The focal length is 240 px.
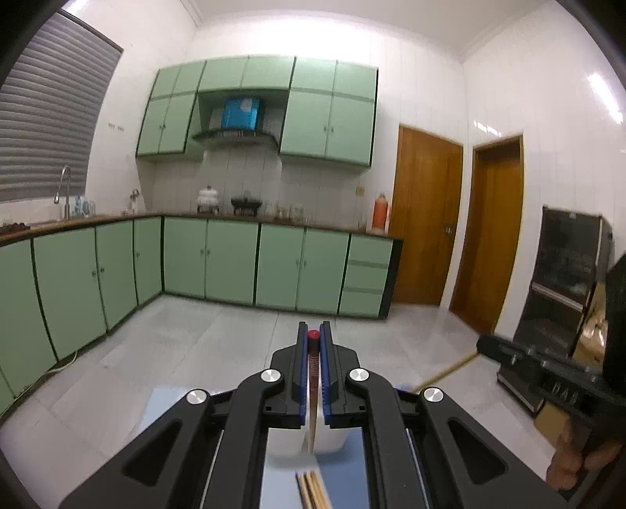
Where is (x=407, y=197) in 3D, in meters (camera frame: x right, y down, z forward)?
(1.015, -0.735, 2.375)

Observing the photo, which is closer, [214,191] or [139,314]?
[139,314]

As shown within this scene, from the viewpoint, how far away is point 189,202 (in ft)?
7.568

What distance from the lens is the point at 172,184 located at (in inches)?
88.63

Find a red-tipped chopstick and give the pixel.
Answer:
(312, 386)

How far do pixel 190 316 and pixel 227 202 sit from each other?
1.229 meters

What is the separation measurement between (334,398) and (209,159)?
269.6 cm

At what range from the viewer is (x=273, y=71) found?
1.630 metres

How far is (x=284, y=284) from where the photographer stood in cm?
199.8

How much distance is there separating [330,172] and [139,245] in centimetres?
189.7

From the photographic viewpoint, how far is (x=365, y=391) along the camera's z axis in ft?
0.230

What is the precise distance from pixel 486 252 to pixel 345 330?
1.795 metres

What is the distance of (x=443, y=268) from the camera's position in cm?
257.7

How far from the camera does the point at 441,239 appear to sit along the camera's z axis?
2.493m

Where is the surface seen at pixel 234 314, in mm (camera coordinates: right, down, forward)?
(-648, 399, 1899)

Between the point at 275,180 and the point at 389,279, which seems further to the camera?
the point at 275,180

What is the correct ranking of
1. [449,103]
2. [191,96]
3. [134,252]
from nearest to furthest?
[134,252] → [191,96] → [449,103]

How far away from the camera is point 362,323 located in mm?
2056
